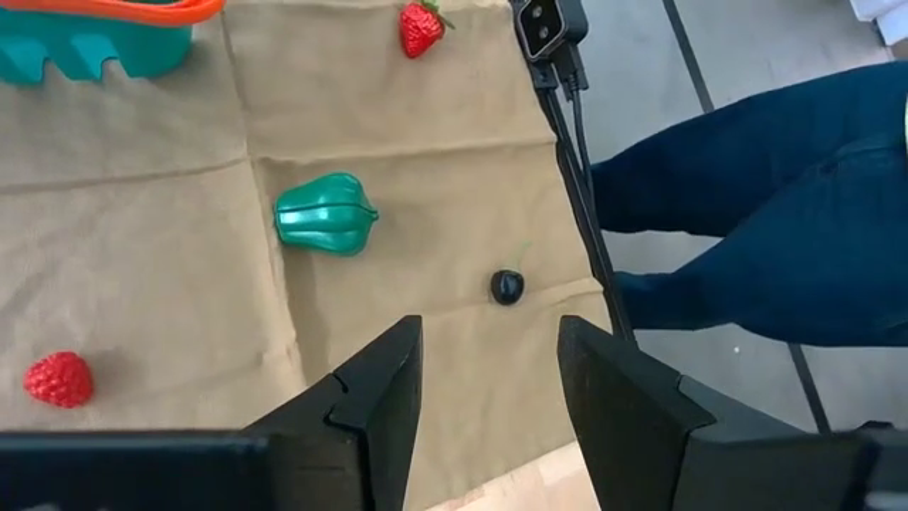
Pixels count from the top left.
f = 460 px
[request] From what the wrist cam shows, up or down to be dead-on the basket at column 85, row 44?
Options: up | down
[reply] up
[request] Compute the lateral displacement of the basket at column 85, row 44 from the center of the fingertips.
Options: right by 191 mm | left by 191 mm
[reply] left by 191 mm
[request] would 210 mm of forward travel leave the gripper short of the basket at column 85, row 44
Options: Yes | No
[reply] No
